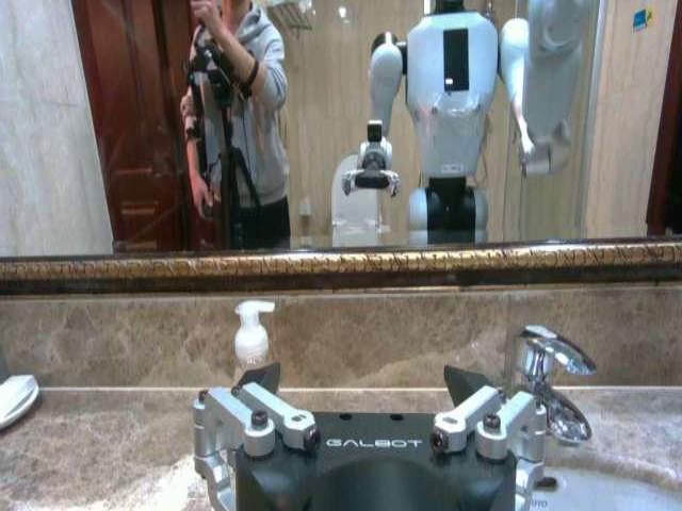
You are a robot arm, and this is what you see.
(1) Distance of point (193, 487) from the lens?
Solution: 16.4 in, roughly.
(2) Depth to point (471, 46), please.
Solution: Around 40.7 in.
(3) Say the depth of point (236, 51).
Solution: Around 50.6 in.
(4) Point (324, 253) and point (471, 46): distance?
Solution: Close to 32.0 in.
(5) Could you tell me how far apart point (437, 479) and point (236, 51) really are?
Solution: I get 55.4 in.
